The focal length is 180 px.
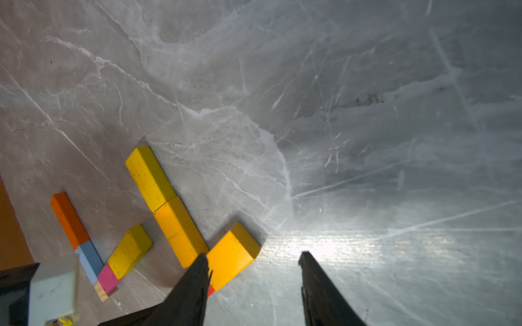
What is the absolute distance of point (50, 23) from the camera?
235 mm

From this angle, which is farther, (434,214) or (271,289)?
(271,289)

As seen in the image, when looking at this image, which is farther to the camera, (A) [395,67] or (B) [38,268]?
(B) [38,268]

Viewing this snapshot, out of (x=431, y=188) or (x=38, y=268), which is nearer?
(x=431, y=188)

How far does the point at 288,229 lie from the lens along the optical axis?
0.463 ft

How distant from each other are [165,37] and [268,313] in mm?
246

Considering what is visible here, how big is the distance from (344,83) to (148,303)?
13.59 inches

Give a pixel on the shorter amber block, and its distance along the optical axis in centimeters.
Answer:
(231, 254), 15.3 centimeters

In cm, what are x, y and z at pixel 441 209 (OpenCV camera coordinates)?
(10.1, 2.5, 9.9)

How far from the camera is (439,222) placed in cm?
10.0

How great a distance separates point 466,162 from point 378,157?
37 mm

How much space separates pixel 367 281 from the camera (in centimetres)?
12.3

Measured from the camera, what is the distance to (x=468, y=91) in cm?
8.7

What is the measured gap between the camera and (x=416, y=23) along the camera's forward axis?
0.090 meters

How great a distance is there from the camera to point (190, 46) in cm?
14.8

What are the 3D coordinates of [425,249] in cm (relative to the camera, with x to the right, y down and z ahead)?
(9.8, 4.9, 10.5)

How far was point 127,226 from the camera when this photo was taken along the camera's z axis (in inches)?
9.60

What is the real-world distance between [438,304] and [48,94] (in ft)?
1.573
